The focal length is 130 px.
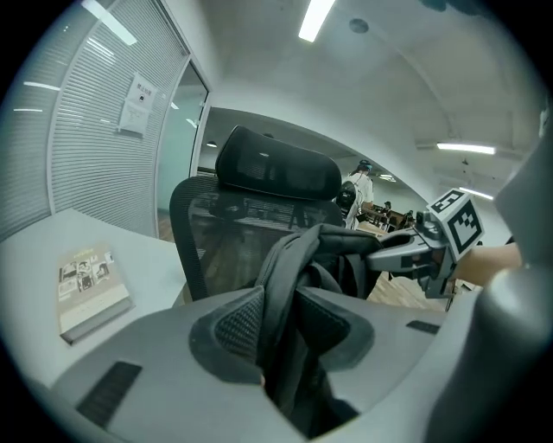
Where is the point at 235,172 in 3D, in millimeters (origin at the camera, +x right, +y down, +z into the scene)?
(-92, -107, 268)

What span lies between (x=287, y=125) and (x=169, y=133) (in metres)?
1.934

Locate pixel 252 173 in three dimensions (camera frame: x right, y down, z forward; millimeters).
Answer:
(-59, -115, 296)

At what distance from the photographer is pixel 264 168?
31.1cm

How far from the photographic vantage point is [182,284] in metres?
0.257

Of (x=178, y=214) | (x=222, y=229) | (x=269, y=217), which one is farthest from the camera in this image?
(x=269, y=217)

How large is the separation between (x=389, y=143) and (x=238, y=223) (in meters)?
3.887

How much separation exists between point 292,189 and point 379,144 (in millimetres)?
3427

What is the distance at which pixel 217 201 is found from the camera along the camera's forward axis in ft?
0.923

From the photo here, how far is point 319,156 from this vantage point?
1.227 ft

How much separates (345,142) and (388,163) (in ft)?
4.559

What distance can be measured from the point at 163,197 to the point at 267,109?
85.38 inches

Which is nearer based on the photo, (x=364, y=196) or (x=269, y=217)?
(x=269, y=217)

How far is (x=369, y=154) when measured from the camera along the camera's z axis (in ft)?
7.686

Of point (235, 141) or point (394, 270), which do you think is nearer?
point (394, 270)

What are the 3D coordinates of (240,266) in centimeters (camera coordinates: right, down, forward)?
(-9.4, 11.7, 31.8)

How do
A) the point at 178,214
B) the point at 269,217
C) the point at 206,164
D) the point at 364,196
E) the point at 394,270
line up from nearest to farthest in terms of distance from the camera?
1. the point at 394,270
2. the point at 178,214
3. the point at 269,217
4. the point at 364,196
5. the point at 206,164

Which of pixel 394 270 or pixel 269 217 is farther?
pixel 269 217

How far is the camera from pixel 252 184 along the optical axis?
0.307 meters

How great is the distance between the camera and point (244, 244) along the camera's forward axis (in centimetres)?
31.9

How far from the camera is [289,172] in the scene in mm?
346

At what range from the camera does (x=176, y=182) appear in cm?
162.5

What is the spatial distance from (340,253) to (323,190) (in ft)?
0.914
